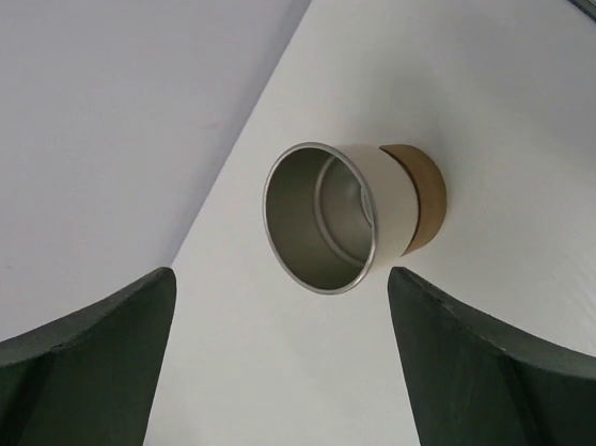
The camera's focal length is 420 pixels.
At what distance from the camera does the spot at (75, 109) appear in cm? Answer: 26
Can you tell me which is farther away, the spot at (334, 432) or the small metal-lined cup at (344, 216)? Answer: spot at (334, 432)
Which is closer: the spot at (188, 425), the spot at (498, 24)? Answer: spot at (498, 24)
